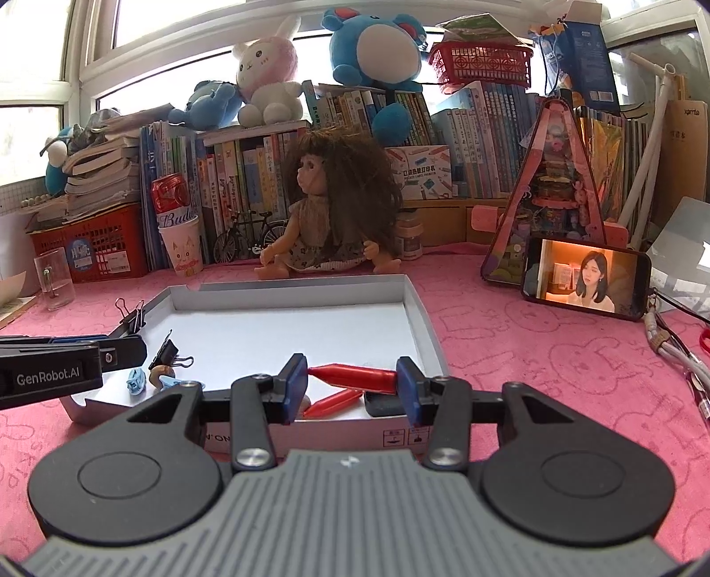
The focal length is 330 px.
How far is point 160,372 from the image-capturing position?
0.23 metres

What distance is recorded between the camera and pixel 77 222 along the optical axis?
0.52 metres

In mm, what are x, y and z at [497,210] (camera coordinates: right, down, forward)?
(200, -100, 415)

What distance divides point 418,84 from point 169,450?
71.7 cm

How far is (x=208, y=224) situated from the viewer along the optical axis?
1.950ft

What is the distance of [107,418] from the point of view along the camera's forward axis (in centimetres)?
17.5

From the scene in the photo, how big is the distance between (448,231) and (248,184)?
1.253 feet

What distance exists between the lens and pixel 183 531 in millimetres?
35

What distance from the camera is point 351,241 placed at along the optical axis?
48.2 centimetres

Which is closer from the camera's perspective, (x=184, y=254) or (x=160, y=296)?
(x=160, y=296)

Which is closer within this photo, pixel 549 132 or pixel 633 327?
pixel 633 327

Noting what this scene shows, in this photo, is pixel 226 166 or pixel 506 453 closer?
pixel 506 453

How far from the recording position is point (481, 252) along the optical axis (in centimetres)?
53.2

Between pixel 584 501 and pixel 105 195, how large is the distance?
29.20 inches

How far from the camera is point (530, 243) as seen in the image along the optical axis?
35.4 cm

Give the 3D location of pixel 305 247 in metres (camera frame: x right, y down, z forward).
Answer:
(-0.071, -0.056, 0.514)

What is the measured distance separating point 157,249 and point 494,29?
75.7 centimetres

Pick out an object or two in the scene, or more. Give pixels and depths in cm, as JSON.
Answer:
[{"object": "red crayon", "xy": [355, 377], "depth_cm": 14.0}, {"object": "pink toy box", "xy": [560, 199], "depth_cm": 34.3}, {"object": "small black cap", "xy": [385, 404], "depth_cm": 21.1}, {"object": "phone", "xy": [585, 277], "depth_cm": 31.3}]
